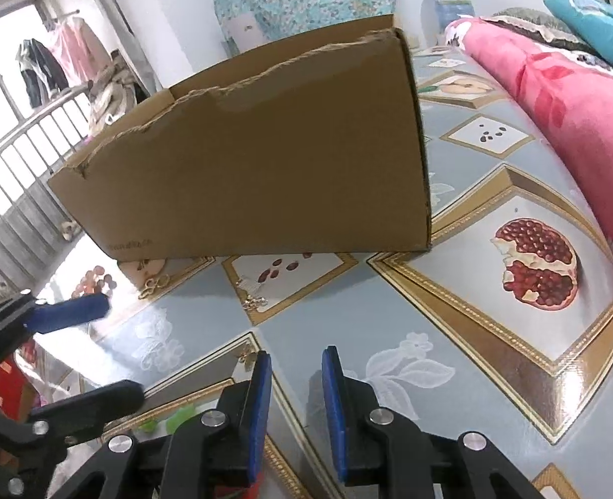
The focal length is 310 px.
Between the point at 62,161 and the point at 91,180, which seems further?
the point at 62,161

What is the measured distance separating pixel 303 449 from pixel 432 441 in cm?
6.1

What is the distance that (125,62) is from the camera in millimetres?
1553

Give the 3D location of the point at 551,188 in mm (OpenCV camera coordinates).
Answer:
(167, -47, 160)

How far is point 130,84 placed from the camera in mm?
1662

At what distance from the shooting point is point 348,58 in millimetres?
100

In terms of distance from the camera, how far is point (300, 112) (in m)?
0.122

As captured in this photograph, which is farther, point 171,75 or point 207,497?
point 171,75

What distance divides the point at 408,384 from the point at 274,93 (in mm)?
132

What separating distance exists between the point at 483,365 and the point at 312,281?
101 mm

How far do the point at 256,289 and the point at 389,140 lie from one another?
11.3 centimetres

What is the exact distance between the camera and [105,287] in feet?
0.825

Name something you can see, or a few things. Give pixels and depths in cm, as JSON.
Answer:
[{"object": "open cardboard box", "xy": [257, 163], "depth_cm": 14.8}, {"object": "fruit-patterned desk", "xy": [472, 314], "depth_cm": 12.5}]

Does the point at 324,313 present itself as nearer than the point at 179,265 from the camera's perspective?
Yes

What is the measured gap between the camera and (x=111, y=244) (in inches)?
9.84

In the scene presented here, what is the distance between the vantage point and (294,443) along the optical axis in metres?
0.109

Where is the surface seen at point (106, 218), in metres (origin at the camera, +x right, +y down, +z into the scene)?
(-0.166, -0.030, 0.220)

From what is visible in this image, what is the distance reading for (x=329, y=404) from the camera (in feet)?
0.289
